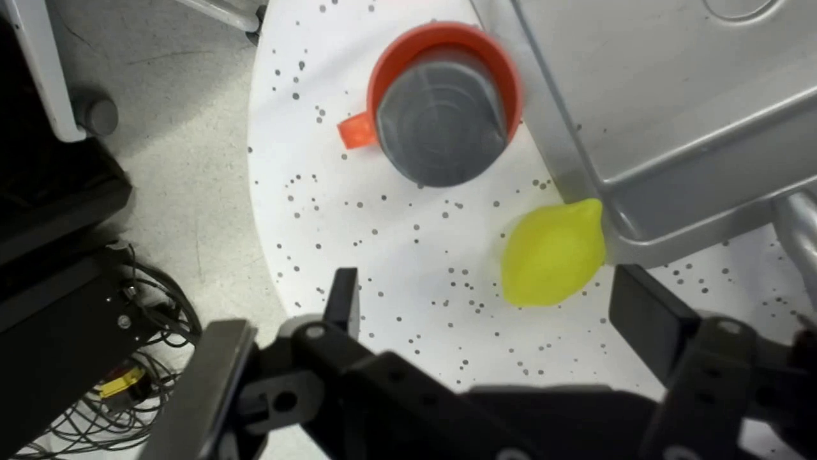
If I push the lemon from its left side, will it move toward the centre or away from the centre of the photo?
=> away from the centre
Taking x to grow rightward, would the offset dx = x_centre - x_object for the lemon be positive or negative?
=> negative
